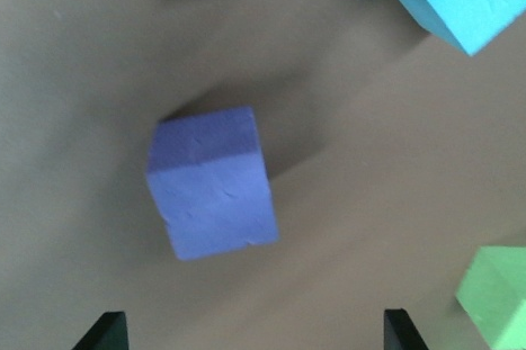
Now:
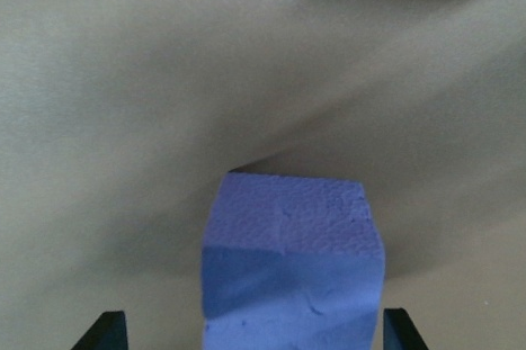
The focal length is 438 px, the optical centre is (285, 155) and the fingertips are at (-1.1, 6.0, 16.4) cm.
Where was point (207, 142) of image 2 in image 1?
[135, 106]
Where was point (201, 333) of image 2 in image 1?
[165, 229]
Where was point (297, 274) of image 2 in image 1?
[211, 176]
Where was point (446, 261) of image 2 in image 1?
[328, 142]
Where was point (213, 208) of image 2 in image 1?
[150, 150]
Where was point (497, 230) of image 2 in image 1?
[354, 111]
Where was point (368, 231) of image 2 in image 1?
[250, 137]
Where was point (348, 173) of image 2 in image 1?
[240, 101]
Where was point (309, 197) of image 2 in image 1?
[213, 125]
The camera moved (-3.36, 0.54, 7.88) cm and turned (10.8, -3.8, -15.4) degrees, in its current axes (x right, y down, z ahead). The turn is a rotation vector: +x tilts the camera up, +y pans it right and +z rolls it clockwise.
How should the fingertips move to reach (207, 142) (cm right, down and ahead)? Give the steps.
Same point in image 1: (135, 106)
Lens distortion: small
With the camera's turn undone = (135, 106) rotated by (-10.8, 3.8, 15.4) degrees = (175, 155)
Disparity in x = 175 − 207 = -32 px
Pixels from centre = 175 − 285 = -110 px
Depth = (focal length × move right − pixels from centre × move ahead) / disparity = (438 × (-3.36) − (-110) × 7.88) / (-32) = (-1471.68 − (-866.8)) / (-32) = -604.88 / (-32) = 18.9 cm
Right of the camera = (x − centre x) × depth / focal length = (207 − 285) × 18.9 / 438 = -3.4 cm
Down from the camera = (y − centre y) × depth / focal length = (142 − 155) × 18.9 / 438 = -0.6 cm
Offset = (right, down, depth) − fingertips = (-3.4, -0.6, 18.9) − (-1.1, 6.0, 16.4) = (-2.3, -6.6, 2.5) cm
Would closing now pinch that exact spot? no
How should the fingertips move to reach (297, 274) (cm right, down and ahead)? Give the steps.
Same point in image 1: (211, 176)
Lens distortion: small
With the camera's turn undone = (211, 176) rotated by (-10.8, 3.8, 15.4) degrees = (225, 242)
Disparity in x = 225 − 297 = -72 px
Pixels from centre = 225 − 285 = -60 px
Depth = (focal length × move right − pixels from centre × move ahead) / disparity = (438 × (-3.36) − (-60) × 7.88) / (-72) = (-1471.68 − (-472.8)) / (-72) = -998.88 / (-72) = 13.9 cm
Right of the camera = (x − centre x) × depth / focal length = (297 − 285) × 13.9 / 438 = 0.4 cm
Down from the camera = (y − centre y) × depth / focal length = (274 − 155) × 13.9 / 438 = 3.8 cm
Offset = (right, down, depth) − fingertips = (0.4, 3.8, 13.9) − (-1.1, 6.0, 16.4) = (1.5, -2.2, -2.5) cm
Would closing now pinch that exact spot? no
